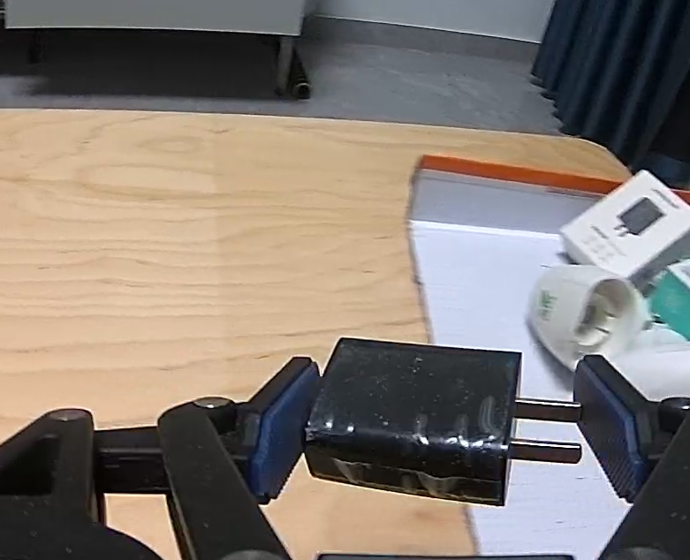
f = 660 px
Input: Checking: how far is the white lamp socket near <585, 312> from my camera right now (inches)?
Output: 11.7 in
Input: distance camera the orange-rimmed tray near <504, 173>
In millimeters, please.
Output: 393 mm
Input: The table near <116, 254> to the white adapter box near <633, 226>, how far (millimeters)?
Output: 303 mm
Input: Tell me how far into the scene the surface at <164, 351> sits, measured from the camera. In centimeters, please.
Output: 30.4 cm
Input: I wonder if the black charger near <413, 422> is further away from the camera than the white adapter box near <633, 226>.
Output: no
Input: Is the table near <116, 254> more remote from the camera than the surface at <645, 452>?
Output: yes
